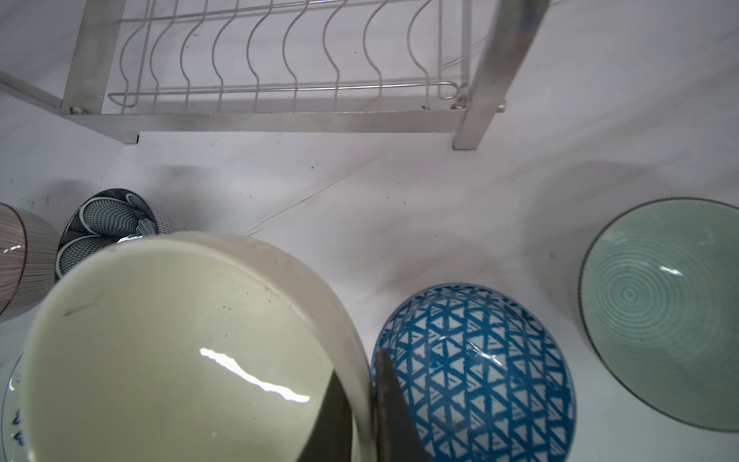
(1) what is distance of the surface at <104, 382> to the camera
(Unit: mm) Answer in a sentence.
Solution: The distance between the lens and the surface at <104, 382> is 96 mm.
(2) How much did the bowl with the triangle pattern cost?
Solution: Can't tell from a photo.
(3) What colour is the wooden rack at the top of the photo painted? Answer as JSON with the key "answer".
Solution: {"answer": "The rack isn't painted wood; it is bare, silvery metal with wavy wires."}
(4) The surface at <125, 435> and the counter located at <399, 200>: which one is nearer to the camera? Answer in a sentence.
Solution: When the surface at <125, 435> and the counter located at <399, 200> are compared by distance to the camera, the closer is the surface at <125, 435>.
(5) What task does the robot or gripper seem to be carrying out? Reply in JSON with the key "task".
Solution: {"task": "moving a held bowl, perhaps to or from the metal dish rack"}
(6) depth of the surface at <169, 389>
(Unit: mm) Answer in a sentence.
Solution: The surface at <169, 389> lies at roughly 111 mm from the camera.
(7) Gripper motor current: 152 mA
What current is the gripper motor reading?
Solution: The gripper motor current reads 152 mA.
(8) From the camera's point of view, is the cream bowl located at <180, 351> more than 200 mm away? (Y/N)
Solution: N
